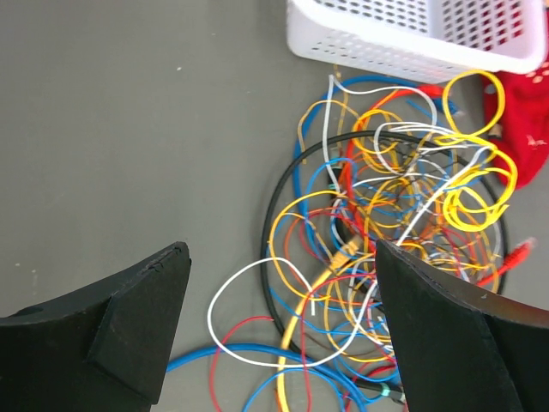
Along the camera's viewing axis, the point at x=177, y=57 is 12.3 inches out.
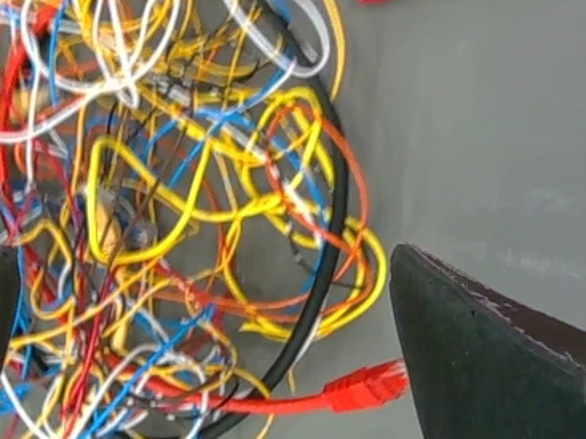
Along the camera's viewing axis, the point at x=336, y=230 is 11.2 inches out.
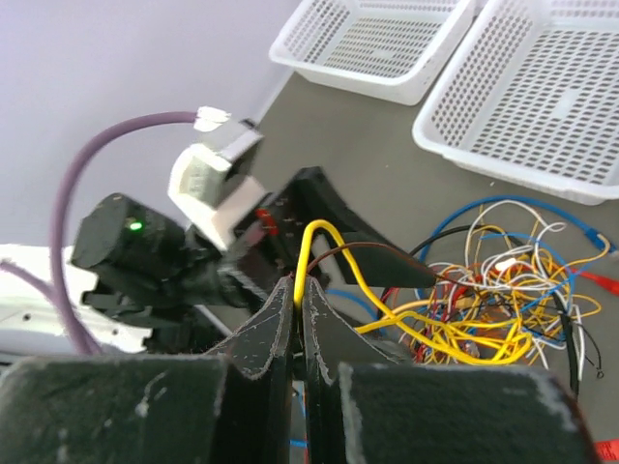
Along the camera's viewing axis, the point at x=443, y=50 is 22.7 inches out.
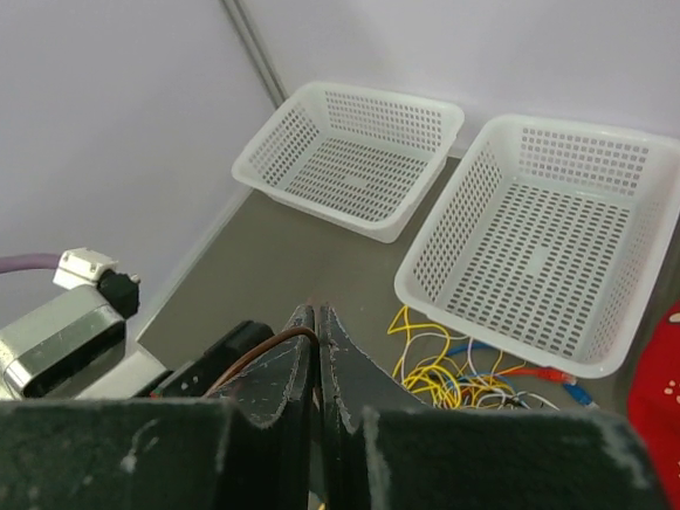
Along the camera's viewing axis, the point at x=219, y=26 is 32.6 inches out.
